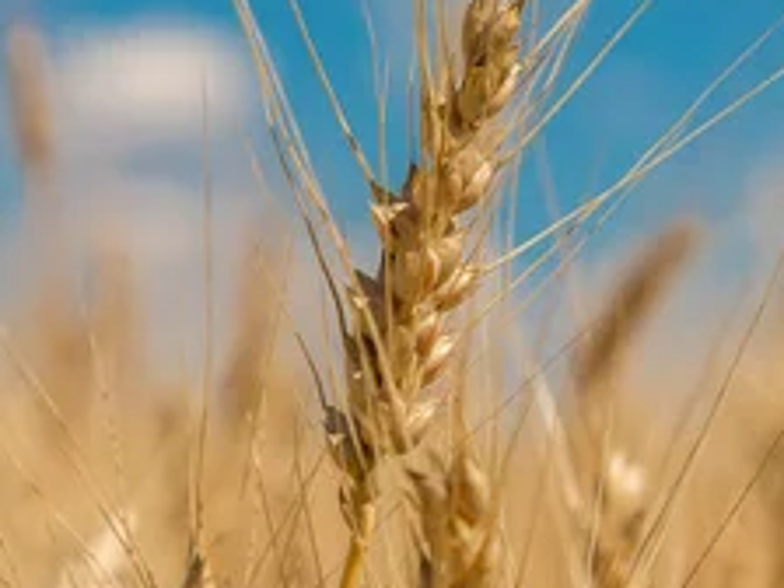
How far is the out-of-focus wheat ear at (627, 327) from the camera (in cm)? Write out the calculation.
Edge pixels: (688, 221), (576, 406)
Real size ≈ 5.9 cm
Size in pixels = √((688 − 576)² + (406 − 221)²) = 216 px
Focal length ≈ 6010 px
Distance = focal length × real size / size in pixels = 6010 × 5.9 / 216 = 164.2 cm
